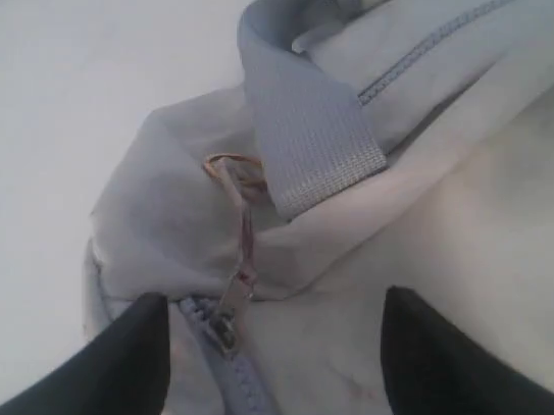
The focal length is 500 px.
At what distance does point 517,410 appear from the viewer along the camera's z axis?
0.072 metres

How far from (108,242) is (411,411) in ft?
0.338

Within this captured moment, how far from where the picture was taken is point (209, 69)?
0.303 meters

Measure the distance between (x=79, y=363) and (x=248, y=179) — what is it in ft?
0.393

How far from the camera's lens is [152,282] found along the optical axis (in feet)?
0.520

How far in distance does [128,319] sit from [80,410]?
0.029 m

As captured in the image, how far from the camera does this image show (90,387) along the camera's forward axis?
0.077 meters

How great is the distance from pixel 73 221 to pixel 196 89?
0.113 metres

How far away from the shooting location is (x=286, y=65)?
0.187 metres

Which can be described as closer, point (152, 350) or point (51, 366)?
point (152, 350)

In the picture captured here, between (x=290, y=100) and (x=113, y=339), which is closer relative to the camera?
(x=113, y=339)

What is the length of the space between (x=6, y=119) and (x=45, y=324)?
0.140m

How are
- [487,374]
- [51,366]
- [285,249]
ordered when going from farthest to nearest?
[51,366] > [285,249] > [487,374]

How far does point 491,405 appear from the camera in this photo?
0.241 feet

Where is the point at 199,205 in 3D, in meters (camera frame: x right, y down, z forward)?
(-0.029, -0.001, 0.187)

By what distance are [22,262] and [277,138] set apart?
0.731 feet

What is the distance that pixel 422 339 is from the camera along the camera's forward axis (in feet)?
0.314

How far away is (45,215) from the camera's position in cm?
31.9

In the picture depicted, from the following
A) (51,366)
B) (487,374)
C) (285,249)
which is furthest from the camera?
(51,366)

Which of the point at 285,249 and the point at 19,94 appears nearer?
the point at 285,249

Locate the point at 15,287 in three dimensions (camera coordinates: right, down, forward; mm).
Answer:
(-164, 50, 317)

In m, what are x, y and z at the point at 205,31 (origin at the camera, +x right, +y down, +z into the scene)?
(-0.044, -0.110, 0.308)

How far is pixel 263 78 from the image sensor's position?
0.189m
